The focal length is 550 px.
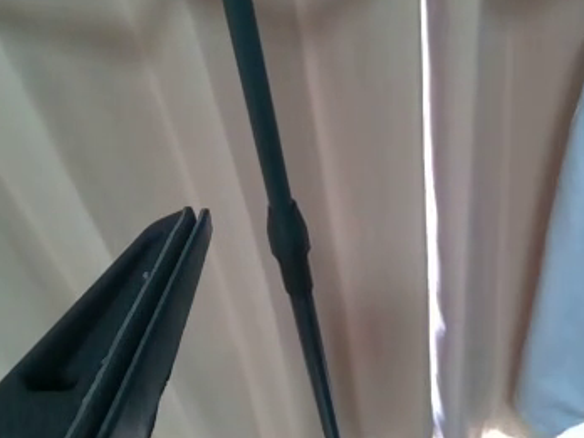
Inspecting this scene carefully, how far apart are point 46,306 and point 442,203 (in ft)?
1.574

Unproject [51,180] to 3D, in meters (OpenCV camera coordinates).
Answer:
(-0.235, -0.037, 0.582)

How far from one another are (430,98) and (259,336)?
0.386 meters

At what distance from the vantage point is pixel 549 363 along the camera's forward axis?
2.008 feet

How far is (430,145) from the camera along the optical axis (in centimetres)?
54.4

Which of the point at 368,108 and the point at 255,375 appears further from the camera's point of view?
the point at 255,375

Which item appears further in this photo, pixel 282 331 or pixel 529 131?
pixel 282 331

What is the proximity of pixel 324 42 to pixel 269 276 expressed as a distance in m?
0.292

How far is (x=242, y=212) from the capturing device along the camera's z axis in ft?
2.004

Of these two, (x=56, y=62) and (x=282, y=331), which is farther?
(x=282, y=331)

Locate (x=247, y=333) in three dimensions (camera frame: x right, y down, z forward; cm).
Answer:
(-5.6, 14.9, 72.2)

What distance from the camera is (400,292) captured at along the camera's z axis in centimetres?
69.3

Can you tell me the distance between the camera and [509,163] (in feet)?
1.865

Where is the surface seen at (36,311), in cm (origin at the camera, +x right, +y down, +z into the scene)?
(-30.2, 11.2, 69.5)

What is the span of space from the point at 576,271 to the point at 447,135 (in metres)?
0.196

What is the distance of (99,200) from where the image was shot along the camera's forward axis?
59.9cm

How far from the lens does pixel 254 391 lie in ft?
2.622

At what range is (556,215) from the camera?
20.48 inches

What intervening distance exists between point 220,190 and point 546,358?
423mm

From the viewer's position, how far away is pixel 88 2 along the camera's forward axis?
1.560 ft

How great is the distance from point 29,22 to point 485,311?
596mm
